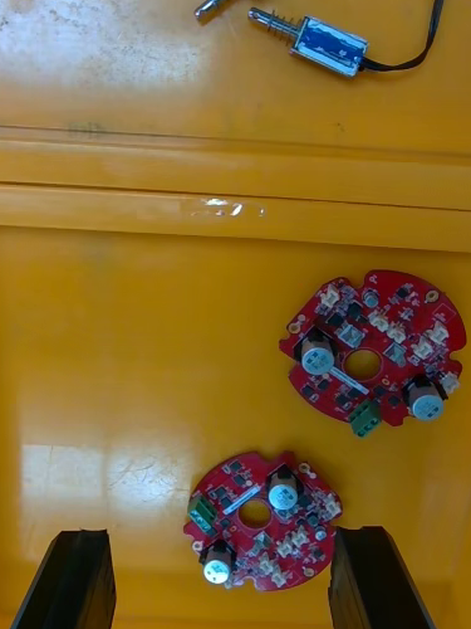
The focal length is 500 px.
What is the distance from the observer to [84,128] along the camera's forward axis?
9.12 inches

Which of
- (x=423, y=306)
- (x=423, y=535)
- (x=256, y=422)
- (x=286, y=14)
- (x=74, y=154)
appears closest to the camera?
(x=74, y=154)

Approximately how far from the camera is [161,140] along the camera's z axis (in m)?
0.233

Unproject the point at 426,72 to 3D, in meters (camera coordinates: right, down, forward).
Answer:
(0.087, -0.111, 0.225)

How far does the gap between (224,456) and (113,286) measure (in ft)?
0.387

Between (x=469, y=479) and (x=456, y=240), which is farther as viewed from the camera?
(x=469, y=479)

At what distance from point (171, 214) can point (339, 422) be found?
163 millimetres

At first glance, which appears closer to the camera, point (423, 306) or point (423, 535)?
point (423, 306)

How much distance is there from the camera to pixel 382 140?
23.5 centimetres

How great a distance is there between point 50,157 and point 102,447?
0.176 metres

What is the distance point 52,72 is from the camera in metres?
0.224

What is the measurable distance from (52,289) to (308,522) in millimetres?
197

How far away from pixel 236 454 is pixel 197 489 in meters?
0.033

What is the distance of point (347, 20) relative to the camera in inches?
8.59

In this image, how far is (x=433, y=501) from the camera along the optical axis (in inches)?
11.84

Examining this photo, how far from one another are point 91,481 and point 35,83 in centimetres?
22.0

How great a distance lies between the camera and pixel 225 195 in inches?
7.05

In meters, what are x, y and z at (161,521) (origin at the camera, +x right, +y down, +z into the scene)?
(-0.046, 0.129, 0.306)

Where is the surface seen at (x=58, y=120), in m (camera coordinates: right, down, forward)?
(-0.084, -0.092, 0.230)

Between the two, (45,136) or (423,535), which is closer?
(45,136)

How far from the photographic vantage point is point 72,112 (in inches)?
9.02

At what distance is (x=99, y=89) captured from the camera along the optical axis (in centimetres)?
22.6

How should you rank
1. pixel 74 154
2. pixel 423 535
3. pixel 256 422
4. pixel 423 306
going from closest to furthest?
1. pixel 74 154
2. pixel 423 306
3. pixel 256 422
4. pixel 423 535
